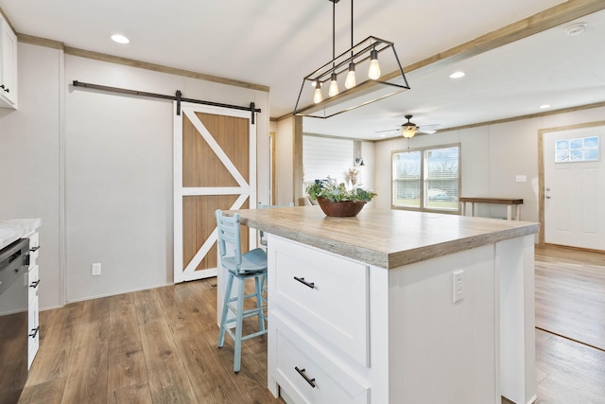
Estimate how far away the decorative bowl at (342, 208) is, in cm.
197.4
